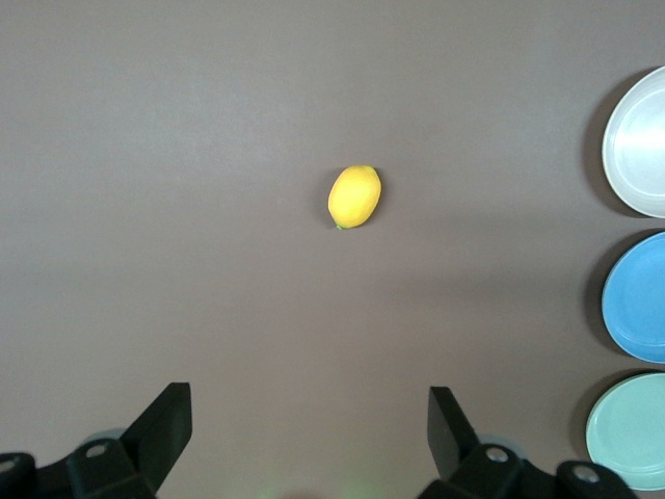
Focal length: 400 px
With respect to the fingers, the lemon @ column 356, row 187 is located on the right.
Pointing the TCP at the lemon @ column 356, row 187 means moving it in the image up.
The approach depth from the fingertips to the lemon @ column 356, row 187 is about 0.362 meters.
